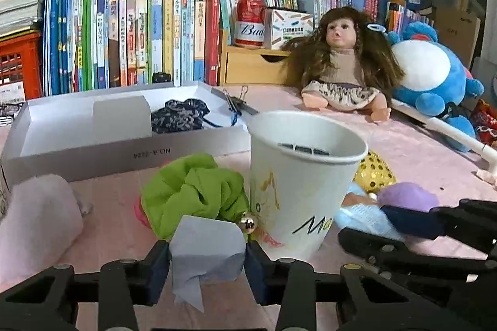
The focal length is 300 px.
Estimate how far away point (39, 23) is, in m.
0.44
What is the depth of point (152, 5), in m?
0.55
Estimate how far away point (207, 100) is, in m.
0.49
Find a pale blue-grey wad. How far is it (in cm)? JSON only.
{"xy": [206, 248], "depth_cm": 14.4}
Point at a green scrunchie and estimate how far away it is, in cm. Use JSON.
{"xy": [195, 192], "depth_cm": 18.5}
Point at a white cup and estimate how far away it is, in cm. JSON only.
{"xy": [304, 179], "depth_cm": 15.7}
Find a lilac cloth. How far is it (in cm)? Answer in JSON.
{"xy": [35, 219], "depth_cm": 16.0}
